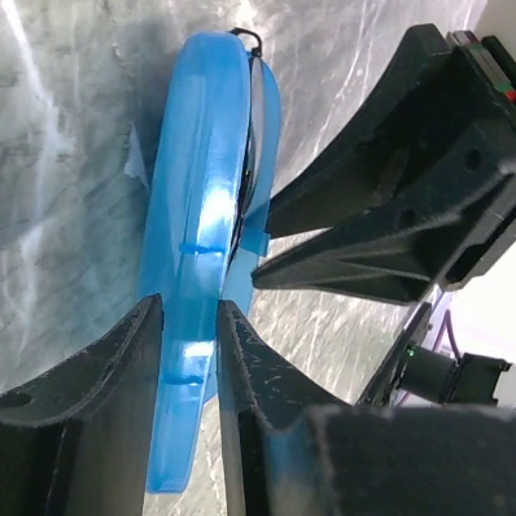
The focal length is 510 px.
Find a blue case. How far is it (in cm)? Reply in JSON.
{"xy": [188, 269], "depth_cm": 16.0}
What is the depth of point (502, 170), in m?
0.160
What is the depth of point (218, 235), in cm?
16.0
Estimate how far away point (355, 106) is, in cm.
34.4
